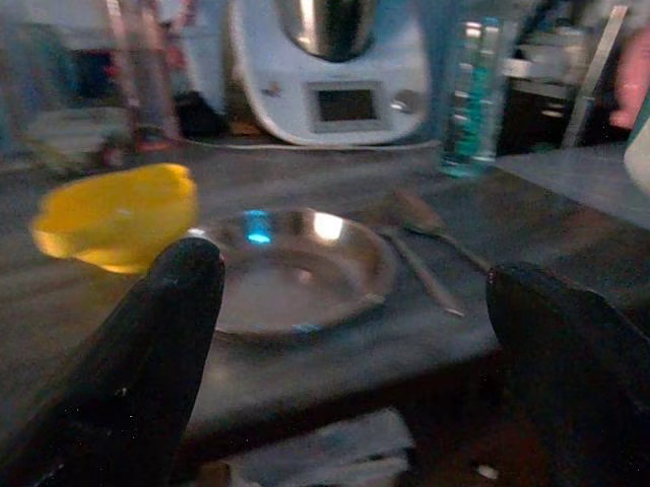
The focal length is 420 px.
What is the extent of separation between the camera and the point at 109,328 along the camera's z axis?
64 mm

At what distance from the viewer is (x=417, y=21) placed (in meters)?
0.660

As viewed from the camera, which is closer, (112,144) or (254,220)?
(254,220)

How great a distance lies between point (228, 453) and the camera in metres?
0.213

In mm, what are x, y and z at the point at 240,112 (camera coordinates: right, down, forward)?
(-150, -218, 696)

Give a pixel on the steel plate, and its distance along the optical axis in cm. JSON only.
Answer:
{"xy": [289, 268], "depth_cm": 29.8}

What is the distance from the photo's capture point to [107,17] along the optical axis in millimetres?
543

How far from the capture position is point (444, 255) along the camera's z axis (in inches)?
12.93

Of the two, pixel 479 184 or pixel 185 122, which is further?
pixel 185 122

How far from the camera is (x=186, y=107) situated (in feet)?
2.183

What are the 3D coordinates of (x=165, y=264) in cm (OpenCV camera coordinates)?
(-3.3, 0.5, 8.2)

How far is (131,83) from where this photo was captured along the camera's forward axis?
1.913 feet

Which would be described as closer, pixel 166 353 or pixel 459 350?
pixel 166 353

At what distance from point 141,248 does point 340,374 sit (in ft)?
0.540

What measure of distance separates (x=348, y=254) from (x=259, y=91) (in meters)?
0.359

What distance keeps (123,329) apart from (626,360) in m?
0.078

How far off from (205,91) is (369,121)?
293mm

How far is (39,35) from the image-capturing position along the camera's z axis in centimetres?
61.6
